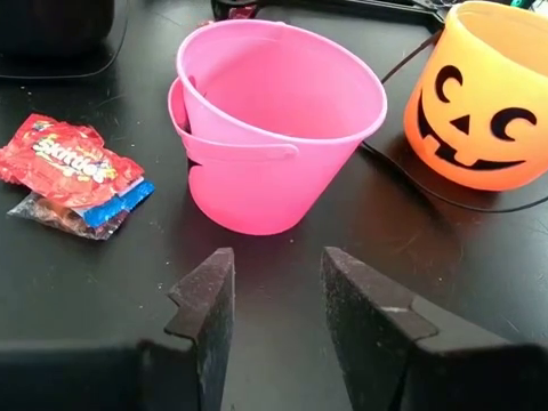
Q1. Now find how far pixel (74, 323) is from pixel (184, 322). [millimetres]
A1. 201 mm

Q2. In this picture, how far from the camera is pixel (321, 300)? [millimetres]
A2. 279 mm

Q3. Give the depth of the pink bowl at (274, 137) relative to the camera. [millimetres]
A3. 203 mm

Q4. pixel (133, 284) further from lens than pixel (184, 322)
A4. yes

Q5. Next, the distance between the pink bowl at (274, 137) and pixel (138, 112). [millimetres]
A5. 217 mm

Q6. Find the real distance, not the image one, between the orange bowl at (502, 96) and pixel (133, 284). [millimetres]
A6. 328 mm

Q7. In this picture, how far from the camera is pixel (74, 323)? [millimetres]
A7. 221 mm

